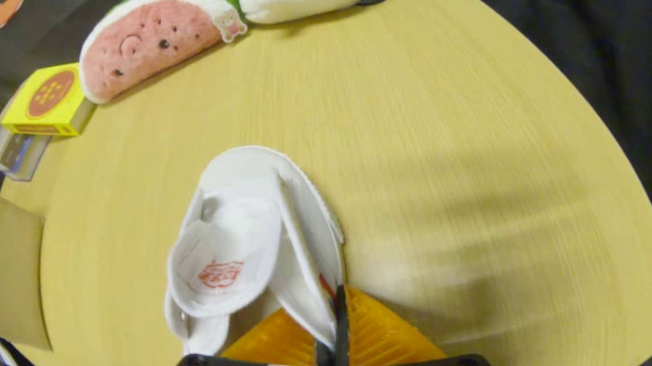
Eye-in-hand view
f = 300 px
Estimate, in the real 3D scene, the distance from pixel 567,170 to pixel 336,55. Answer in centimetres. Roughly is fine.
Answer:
27
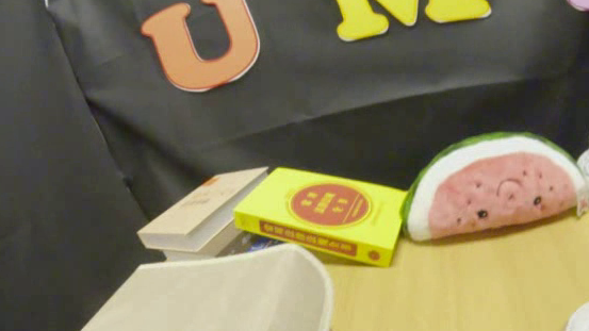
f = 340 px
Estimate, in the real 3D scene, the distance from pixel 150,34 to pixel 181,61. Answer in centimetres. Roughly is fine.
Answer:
15
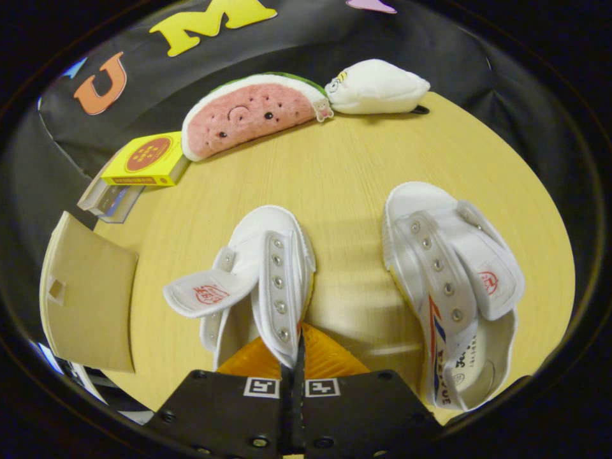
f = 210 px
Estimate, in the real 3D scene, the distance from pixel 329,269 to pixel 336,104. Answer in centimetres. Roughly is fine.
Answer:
34
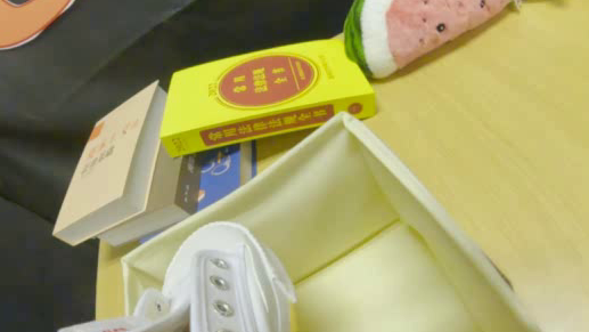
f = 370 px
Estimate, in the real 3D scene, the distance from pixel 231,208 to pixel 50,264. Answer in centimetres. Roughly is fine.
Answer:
74
